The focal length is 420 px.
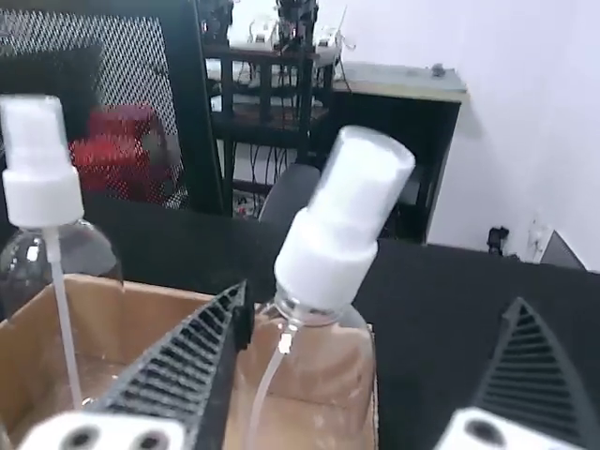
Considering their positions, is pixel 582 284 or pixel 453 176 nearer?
pixel 582 284

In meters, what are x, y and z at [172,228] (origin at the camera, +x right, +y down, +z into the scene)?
(-0.097, 0.006, 0.337)

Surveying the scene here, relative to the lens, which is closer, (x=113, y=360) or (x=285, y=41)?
(x=113, y=360)

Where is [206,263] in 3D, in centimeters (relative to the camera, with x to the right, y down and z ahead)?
(-6.2, 3.0, 29.9)

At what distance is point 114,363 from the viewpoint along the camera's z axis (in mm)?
208

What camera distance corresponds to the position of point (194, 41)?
1.225 ft

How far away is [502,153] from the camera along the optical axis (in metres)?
1.618

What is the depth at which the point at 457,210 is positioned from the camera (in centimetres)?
177.7

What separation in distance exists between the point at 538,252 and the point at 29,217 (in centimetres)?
146.8

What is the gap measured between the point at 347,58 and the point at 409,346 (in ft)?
6.123

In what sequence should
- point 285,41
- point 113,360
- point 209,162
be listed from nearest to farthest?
point 113,360 → point 209,162 → point 285,41

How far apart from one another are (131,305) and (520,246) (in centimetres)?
156.9

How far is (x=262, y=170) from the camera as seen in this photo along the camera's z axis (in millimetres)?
1788

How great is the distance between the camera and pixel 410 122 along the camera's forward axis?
1698 millimetres

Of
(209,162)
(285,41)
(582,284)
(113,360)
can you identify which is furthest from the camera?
(285,41)

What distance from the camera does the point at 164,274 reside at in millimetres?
287

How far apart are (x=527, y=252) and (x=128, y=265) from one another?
1454 mm

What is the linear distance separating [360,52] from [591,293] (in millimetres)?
1784

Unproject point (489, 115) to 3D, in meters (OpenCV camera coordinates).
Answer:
(0.741, -0.400, 1.624)

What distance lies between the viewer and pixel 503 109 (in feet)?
5.197

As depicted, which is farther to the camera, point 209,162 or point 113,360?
point 209,162

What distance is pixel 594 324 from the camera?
255 millimetres

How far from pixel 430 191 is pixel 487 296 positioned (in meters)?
1.560
